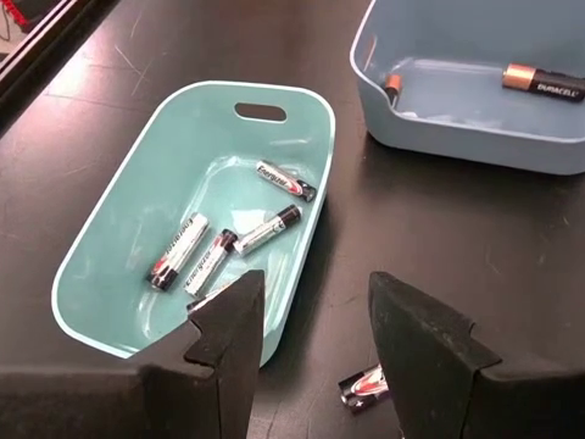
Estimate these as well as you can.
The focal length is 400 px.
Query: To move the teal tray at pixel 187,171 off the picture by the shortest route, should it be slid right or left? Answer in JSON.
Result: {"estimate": "left"}
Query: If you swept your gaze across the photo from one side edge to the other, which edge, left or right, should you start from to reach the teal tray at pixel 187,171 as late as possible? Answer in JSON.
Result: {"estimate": "right"}
